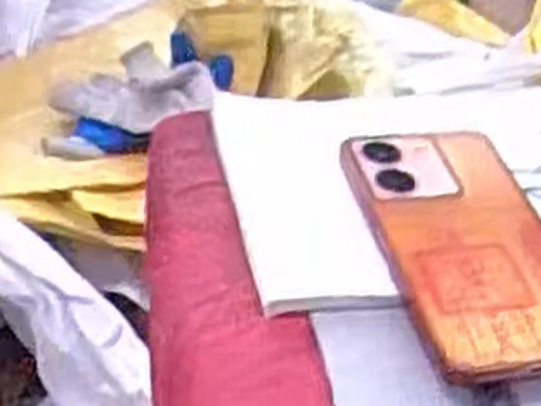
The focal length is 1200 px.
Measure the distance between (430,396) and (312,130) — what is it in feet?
0.579

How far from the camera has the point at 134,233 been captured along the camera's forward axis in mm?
908

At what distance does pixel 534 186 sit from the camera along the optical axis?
0.562 meters

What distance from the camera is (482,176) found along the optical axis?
54.2 centimetres

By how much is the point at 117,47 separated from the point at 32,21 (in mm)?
202

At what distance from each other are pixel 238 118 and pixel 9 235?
215mm

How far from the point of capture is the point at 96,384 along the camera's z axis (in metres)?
0.731

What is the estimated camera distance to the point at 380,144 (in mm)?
557

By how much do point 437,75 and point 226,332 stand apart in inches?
27.11

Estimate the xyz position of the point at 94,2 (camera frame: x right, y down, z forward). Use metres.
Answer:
(-0.185, -0.211, 1.277)

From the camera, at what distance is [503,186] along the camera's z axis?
537 millimetres

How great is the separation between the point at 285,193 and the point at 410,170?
0.345ft

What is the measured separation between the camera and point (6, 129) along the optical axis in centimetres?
103.7

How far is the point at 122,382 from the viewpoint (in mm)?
711

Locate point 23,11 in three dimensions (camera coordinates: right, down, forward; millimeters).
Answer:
(-265, -206, 1306)

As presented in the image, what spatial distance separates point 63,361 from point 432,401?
1.156 ft

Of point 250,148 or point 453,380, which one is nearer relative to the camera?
point 453,380

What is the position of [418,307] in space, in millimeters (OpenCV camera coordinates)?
(60, 42, 482)

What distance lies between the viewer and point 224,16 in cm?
101.0

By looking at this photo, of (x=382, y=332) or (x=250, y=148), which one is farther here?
(x=250, y=148)
